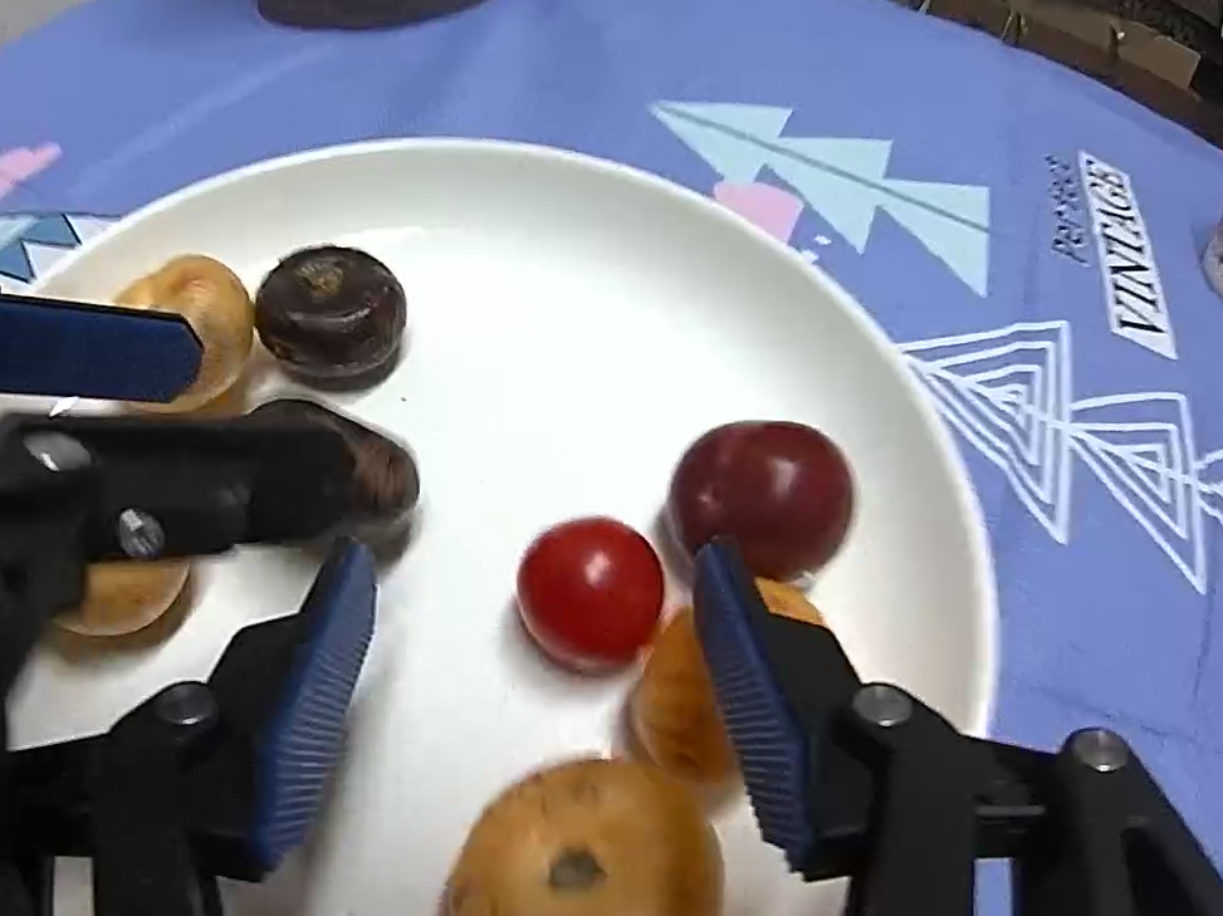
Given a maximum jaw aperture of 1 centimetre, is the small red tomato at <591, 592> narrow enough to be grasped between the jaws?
No
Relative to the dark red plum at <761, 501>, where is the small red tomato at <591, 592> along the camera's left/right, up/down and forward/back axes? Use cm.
Left: 3.4 centimetres, down: 1.6 centimetres and back: 0.5 centimetres
